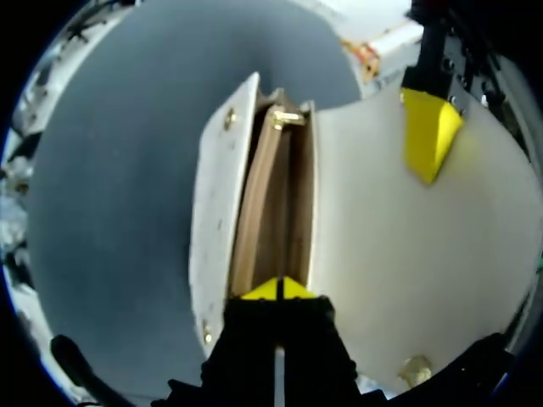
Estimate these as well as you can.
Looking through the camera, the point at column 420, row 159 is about 6.7 centimeters away.
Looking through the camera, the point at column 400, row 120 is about 7.9 centimeters away.
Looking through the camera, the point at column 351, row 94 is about 38.0 centimeters away.
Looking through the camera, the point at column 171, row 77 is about 16.7 centimeters away.
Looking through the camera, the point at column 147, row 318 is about 13.7 centimeters away.
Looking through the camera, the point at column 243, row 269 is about 8.7 centimeters away.
